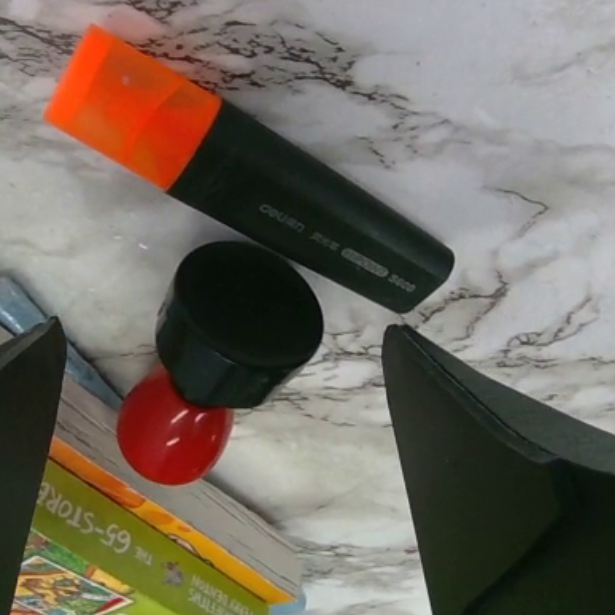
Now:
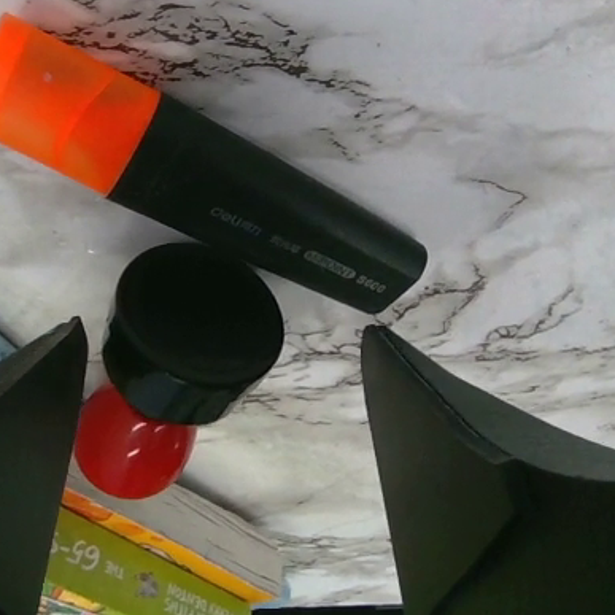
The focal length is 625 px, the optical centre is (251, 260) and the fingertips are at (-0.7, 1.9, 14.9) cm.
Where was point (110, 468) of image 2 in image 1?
[150, 453]
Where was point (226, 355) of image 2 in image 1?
[271, 341]
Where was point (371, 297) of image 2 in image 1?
[400, 296]
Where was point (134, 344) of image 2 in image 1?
[190, 328]
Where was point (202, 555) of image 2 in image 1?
[226, 549]
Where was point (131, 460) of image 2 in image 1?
[170, 447]
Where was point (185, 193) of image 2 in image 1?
[238, 190]
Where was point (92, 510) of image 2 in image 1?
[126, 496]
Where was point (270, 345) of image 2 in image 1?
[311, 335]
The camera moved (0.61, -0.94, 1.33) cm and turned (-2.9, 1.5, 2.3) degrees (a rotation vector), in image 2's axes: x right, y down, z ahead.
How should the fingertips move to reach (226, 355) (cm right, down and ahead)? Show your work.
Match in image 1: (271, 341)
Lens distortion: small
With the camera's turn undone = (271, 341) rotated by (2.9, -1.5, -2.3) degrees = (257, 308)
Parallax in y = 308 - 355 = -47 px
Pixels from centre = 308 - 260 = 48 px
Depth = (focal length * move down - pixels from centre * move ahead) / parallax = (625 * (-0.94) - 48 * 1.33) / (-47) = (-587.5 - 63.84) / (-47) = -651.34 / (-47) = 13.9 cm
Right of the camera = (x - centre x) * depth / focal length = (226 - 251) * 13.9 / 625 = -0.6 cm
Down from the camera = (y - centre y) * depth / focal length = (355 - 260) * 13.9 / 625 = 2.1 cm
From the fingertips = (right, down, depth) - fingertips = (-0.6, 2.1, 13.9) - (-0.7, 1.9, 14.9) = (0.1, 0.2, -1.0) cm
Is that point where the fingertips would close? yes
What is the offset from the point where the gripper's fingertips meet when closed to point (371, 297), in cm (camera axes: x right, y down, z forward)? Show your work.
Match in image 1: (400, 296)
Lens distortion: small
With the camera's turn undone = (400, 296) rotated by (2.9, -1.5, -2.3) degrees = (383, 259)
Parallax in y = 259 - 297 = -38 px
Pixels from centre = 259 - 260 = -1 px
Depth = (focal length * move down - pixels from centre * move ahead) / parallax = (625 * (-0.94) - (-1) * 1.33) / (-38) = (-587.5 - (-1.33)) / (-38) = -586.17 / (-38) = 15.4 cm
Right of the camera = (x - centre x) * depth / focal length = (371 - 251) * 15.4 / 625 = 3.0 cm
Down from the camera = (y - centre y) * depth / focal length = (297 - 260) * 15.4 / 625 = 0.9 cm
From the fingertips = (right, down, depth) - fingertips = (3.0, 0.9, 15.4) - (-0.7, 1.9, 14.9) = (3.7, -1.0, 0.5) cm
Is that point where the fingertips would close? maybe
